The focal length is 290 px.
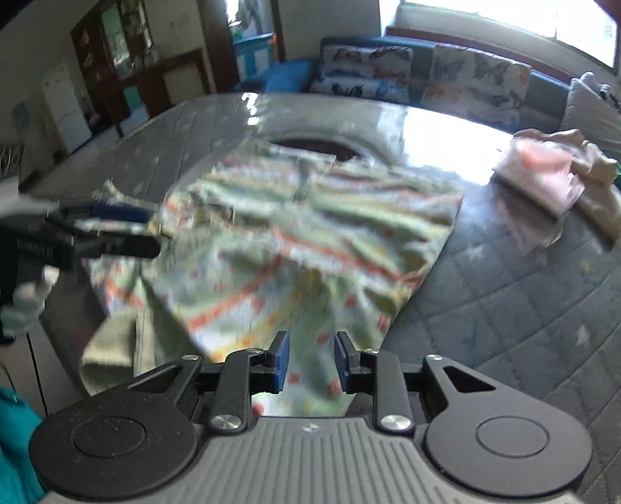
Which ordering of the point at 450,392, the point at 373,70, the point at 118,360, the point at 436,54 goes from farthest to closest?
the point at 373,70, the point at 436,54, the point at 118,360, the point at 450,392

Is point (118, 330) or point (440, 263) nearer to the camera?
point (118, 330)

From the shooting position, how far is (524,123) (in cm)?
120.3

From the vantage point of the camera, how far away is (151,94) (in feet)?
7.89

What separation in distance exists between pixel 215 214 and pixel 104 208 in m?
0.13

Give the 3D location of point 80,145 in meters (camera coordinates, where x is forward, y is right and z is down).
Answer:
(2.996, -3.461, -1.819)

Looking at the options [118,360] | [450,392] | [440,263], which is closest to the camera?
[450,392]

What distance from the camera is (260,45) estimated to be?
279.9cm

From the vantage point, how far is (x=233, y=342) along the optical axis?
21.0cm

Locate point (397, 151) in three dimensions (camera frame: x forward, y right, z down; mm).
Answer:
(395, 130, -172)

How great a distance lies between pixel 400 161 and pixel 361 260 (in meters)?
0.20

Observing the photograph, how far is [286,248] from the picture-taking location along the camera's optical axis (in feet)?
0.91

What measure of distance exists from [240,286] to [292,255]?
55 millimetres

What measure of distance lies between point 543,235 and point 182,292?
0.40 meters

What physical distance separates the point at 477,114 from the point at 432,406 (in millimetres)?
1783

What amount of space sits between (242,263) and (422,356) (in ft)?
0.57

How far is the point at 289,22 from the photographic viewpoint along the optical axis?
63.69 inches

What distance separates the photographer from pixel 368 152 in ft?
1.31

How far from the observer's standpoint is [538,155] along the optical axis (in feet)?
0.88

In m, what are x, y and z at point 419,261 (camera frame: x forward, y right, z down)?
(0.239, 0.094, -0.005)

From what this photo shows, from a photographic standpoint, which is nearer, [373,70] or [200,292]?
[200,292]

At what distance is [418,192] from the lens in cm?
31.6

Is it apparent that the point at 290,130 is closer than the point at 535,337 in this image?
No
